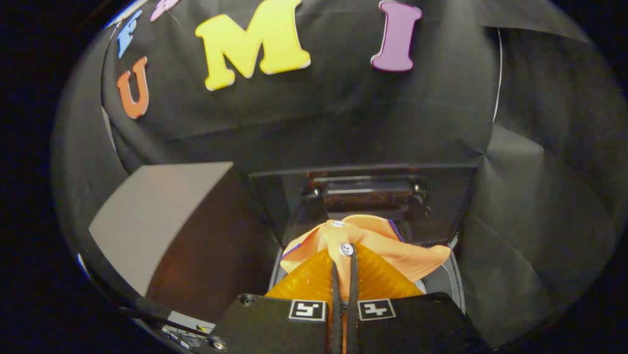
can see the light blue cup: no
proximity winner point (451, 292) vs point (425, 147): point (451, 292)
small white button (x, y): (348, 249)
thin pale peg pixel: can't see any thin pale peg
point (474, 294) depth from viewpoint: 48.5 cm
